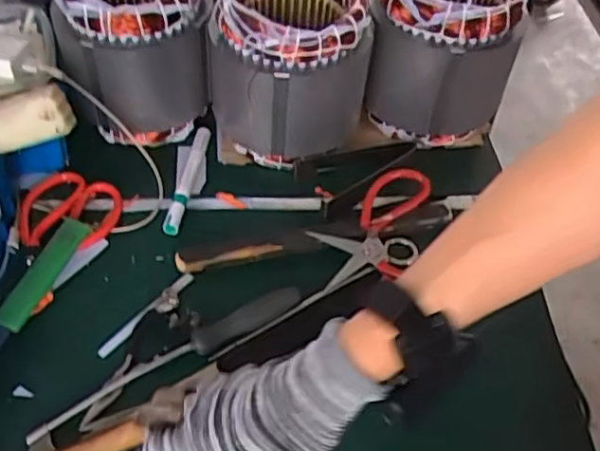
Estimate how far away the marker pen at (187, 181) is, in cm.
65.3
